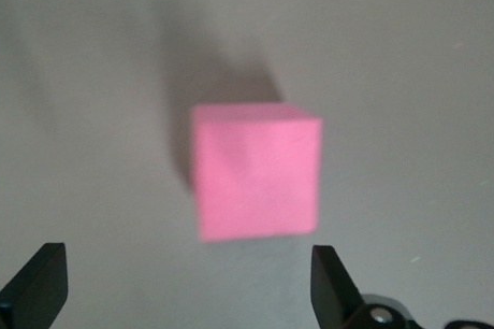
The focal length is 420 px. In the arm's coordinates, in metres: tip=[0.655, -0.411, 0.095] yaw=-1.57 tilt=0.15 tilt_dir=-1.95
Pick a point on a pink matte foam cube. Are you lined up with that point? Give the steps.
Pink matte foam cube: at (256, 149)
Where the gripper would land: (176, 188)
Error right in the image ≈ 0.035 m
Error up in the image ≈ 0.038 m
Image right, in the arm's axes = (cos(yaw), sin(yaw)) = (cos(-1.57), sin(-1.57)) = (0.001, -1.000)
Image up, in the arm's axes = (-sin(yaw), cos(yaw)) = (1.000, 0.001)
Move = error right × image right + error up × image up = 0.035 × (0.001, -1.000) + 0.038 × (1.000, 0.001) = (0.038, -0.035) m
New position = tip + move = (0.655, -0.411) + (0.038, -0.035) = (0.693, -0.446) m
Length of the move = √(0.038² + (-0.035)²) = 0.052 m
Lined up (within 0.02 m)? 0.052 ≥ 0.02, so no
